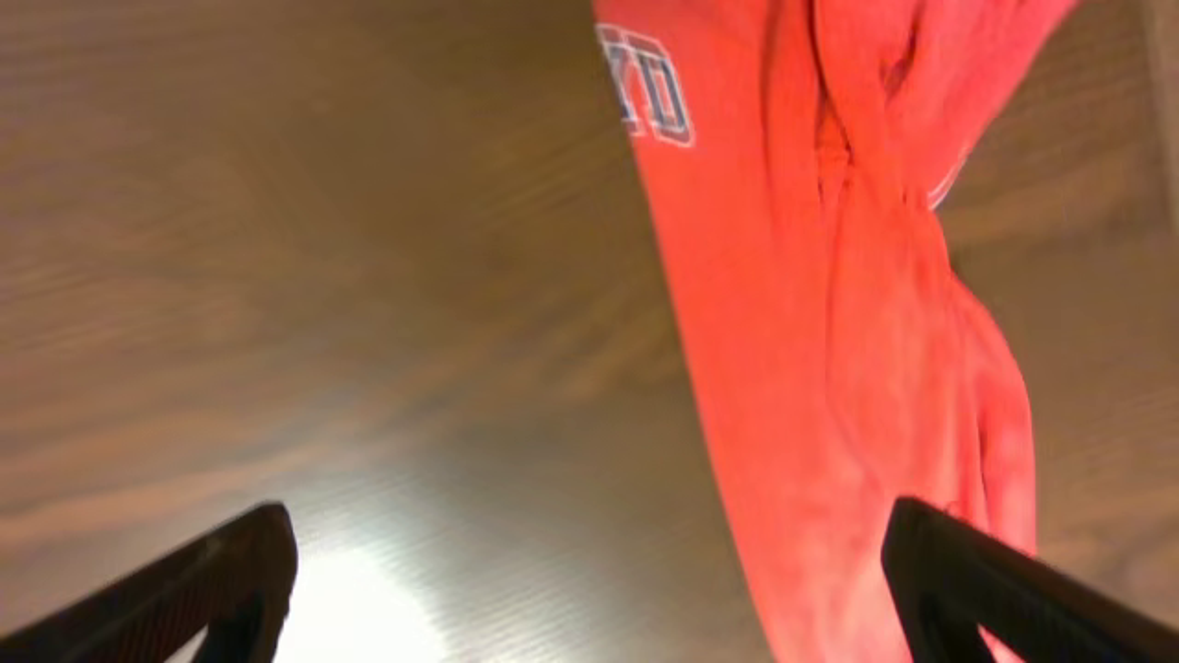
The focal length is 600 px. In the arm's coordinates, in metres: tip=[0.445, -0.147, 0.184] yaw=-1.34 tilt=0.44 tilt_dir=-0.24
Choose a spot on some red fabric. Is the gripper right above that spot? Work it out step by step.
Red fabric: pixel (857, 383)
Spot straight below the gripper: (501, 386)
Gap right in the picture ≈ 0.184 m
Gap up in the picture ≈ -0.002 m
Picture right, in the arm's axes = (cos(yaw), sin(yaw)) = (cos(-1.34), sin(-1.34)) = (0.229, -0.973)
Picture up, in the arm's axes = (-sin(yaw), cos(yaw)) = (0.973, 0.229)
Move = gap right · picture right + gap up · picture up = 0.184 · (0.229, -0.973) + (-0.002) · (0.973, 0.229) = (0.040, -0.179) m
Target = tip + move = (0.445, -0.147) + (0.040, -0.179) = (0.485, -0.326) m
Distance to move = √(0.040² + (-0.179)²) = 0.183 m
Lined up (within 0.02 m)? 0.183 ≥ 0.02, so no
